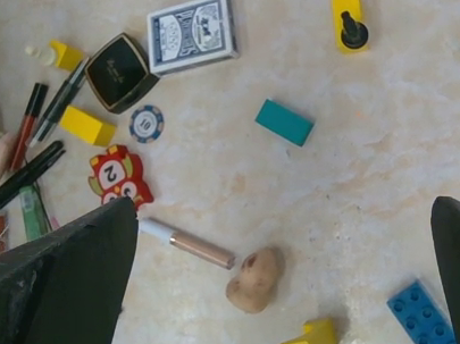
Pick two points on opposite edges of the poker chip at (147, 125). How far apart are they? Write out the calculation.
Physical span ~ 3.8 cm
Opposite edges: (147, 106), (147, 142)
Apparent span = 142 - 106 = 36 px
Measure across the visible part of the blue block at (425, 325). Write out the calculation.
Physical span ~ 3.1 cm
Opposite edges: (410, 337), (441, 315)
Apparent span = sqrt((441 - 410)**2 + (337 - 315)**2) = 38 px
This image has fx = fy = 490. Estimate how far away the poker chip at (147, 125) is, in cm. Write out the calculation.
Depth = focal length * physical span / apparent span = 490 * 3.8 / 36 = 51.7 cm
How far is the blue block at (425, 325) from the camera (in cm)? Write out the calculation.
Depth = focal length * physical span / apparent span = 490 * 3.1 / 38 = 40.0 cm
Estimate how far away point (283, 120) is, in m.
0.458
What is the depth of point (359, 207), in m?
0.440
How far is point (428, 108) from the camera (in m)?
0.434
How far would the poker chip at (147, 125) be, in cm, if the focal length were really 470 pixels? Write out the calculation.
Depth = focal length * physical span / apparent span = 470 * 3.8 / 36 = 49.6 cm
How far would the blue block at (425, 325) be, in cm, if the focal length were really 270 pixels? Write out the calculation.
Depth = focal length * physical span / apparent span = 270 * 3.1 / 38 = 22.0 cm
